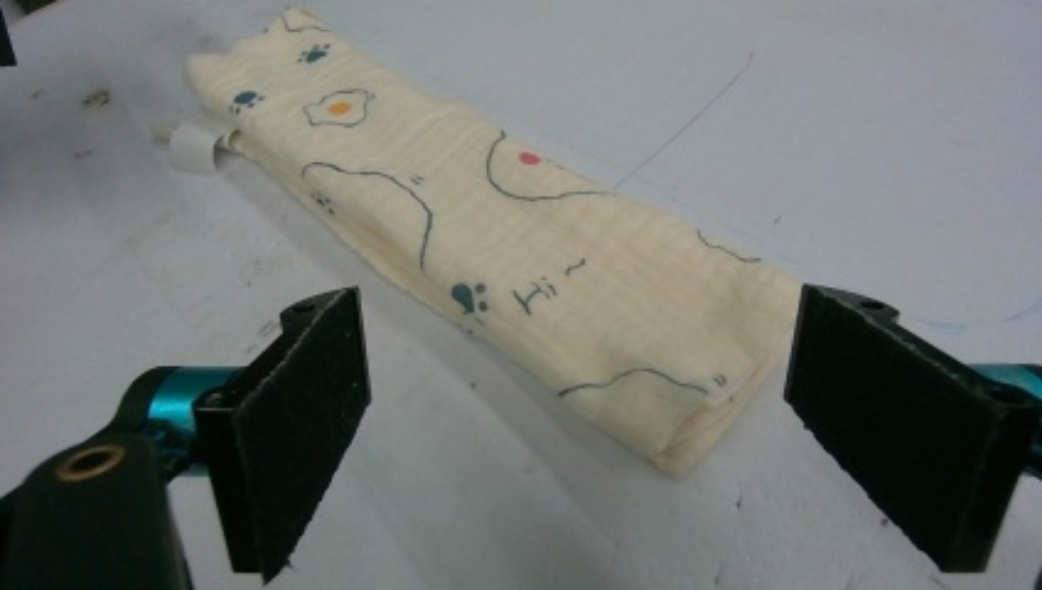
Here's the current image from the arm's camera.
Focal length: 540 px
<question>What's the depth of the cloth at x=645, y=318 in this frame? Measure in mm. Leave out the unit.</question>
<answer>148</answer>
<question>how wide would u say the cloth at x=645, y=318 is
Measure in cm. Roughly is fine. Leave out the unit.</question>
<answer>7</answer>
